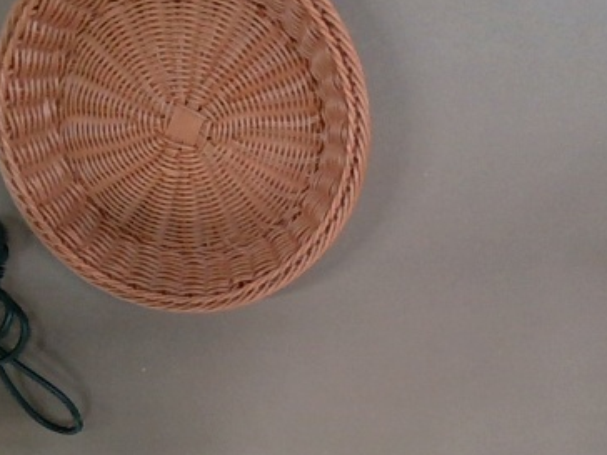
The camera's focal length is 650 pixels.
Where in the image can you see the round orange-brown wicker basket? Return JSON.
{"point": [179, 110]}
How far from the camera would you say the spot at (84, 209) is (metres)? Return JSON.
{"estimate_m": 0.555}
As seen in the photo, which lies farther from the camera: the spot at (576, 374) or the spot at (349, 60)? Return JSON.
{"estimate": "spot at (576, 374)"}
